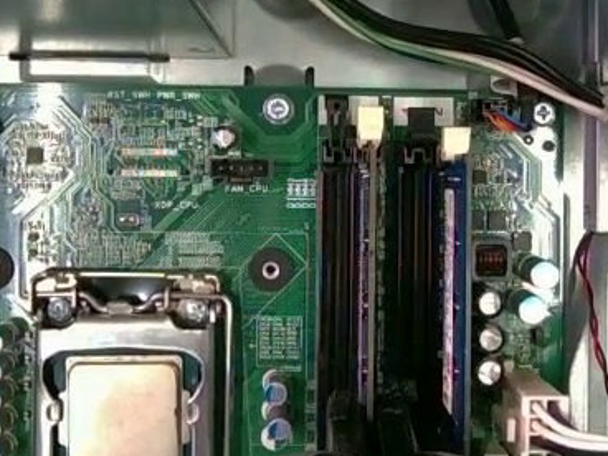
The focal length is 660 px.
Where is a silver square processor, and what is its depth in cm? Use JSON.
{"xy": [121, 435], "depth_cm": 17.0}
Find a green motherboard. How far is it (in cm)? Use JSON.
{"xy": [19, 250], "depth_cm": 17.5}
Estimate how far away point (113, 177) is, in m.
0.176
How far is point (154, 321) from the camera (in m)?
0.171
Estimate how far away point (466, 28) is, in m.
0.191
